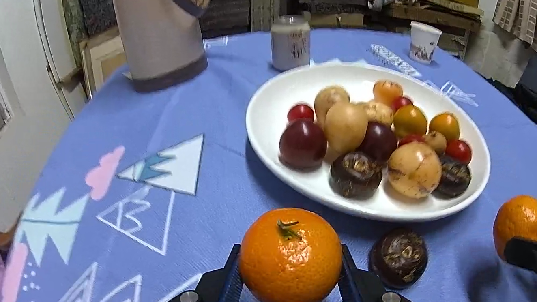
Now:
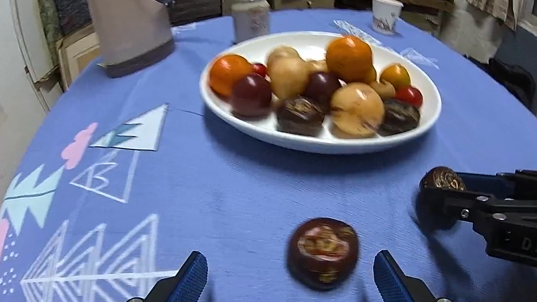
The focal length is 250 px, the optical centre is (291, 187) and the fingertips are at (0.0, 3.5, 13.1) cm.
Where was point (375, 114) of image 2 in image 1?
[434, 180]
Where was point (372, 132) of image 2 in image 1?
[426, 195]
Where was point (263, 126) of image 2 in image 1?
[317, 184]
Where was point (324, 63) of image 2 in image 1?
[374, 106]
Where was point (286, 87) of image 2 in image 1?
[342, 141]
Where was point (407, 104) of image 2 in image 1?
[459, 163]
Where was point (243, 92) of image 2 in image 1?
[296, 142]
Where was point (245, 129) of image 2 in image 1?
[300, 190]
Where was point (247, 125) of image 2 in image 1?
[302, 186]
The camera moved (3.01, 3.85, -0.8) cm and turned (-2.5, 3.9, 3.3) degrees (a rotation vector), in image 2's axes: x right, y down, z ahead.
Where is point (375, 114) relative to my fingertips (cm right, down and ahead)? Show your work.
Match in image 1: (434, 180)
Lens distortion: too large to triangulate
Depth by eye ≈ 18.1 cm
Right of the camera ≈ 6.6 cm
Down from the camera ≈ -5.7 cm
From the fingertips = (right, down, depth) − fingertips = (6.6, -5.7, 18.1) − (0.0, 3.5, 13.1) = (6.6, -9.2, 5.0) cm
Between the fingers? no
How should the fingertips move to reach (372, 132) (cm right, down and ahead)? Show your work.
Match in image 1: (426, 195)
Lens distortion: too large to triangulate
Depth by eye ≈ 19.5 cm
Right of the camera ≈ 6.7 cm
Down from the camera ≈ -4.6 cm
From the fingertips = (right, down, depth) − fingertips = (6.7, -4.6, 19.5) − (0.0, 3.5, 13.1) = (6.7, -8.1, 6.4) cm
Between the fingers? no
